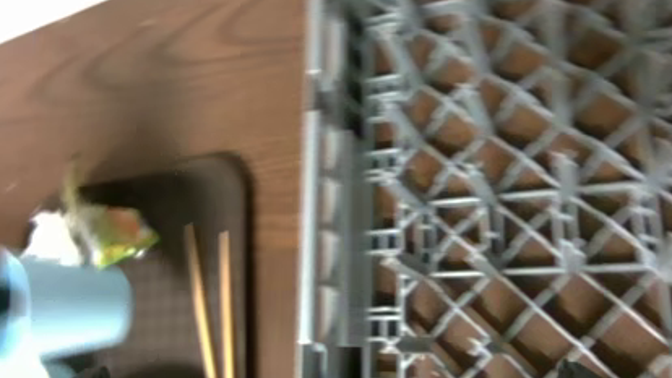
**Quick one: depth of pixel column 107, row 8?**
0.662 meters

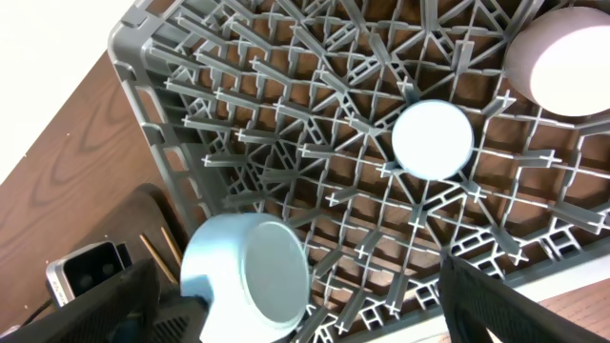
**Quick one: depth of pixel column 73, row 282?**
0.226 meters

